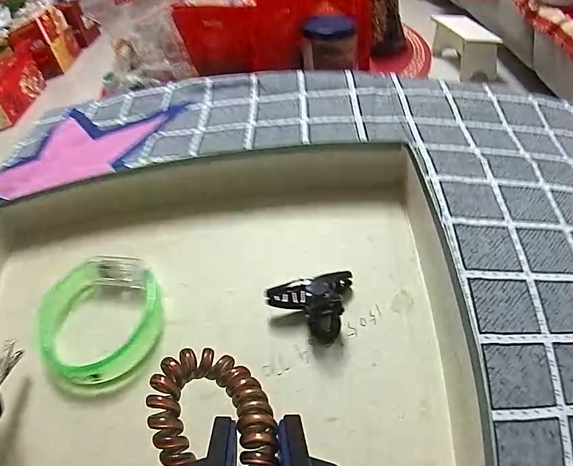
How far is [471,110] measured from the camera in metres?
0.319

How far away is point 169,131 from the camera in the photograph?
0.340 meters

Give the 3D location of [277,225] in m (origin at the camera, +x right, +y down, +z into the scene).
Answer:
(-0.005, -0.004, 0.240)

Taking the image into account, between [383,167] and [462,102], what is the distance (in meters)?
0.150

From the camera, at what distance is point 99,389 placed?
180 mm

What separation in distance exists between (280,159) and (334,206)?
4.2 centimetres

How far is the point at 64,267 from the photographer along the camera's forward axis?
0.795 ft

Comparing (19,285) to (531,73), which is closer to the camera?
(19,285)

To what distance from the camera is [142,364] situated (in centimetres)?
18.7

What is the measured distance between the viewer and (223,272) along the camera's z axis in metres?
0.221

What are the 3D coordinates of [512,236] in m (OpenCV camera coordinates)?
(0.136, -0.005, 0.225)

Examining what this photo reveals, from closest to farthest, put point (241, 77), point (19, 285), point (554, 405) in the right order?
1. point (554, 405)
2. point (19, 285)
3. point (241, 77)

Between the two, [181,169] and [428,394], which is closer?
[428,394]

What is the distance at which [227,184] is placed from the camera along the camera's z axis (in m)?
0.249

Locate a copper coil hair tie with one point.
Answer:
(208, 405)

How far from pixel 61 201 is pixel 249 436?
0.722 ft

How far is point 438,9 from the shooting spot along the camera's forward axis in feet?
6.970

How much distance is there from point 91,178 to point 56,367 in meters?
0.125
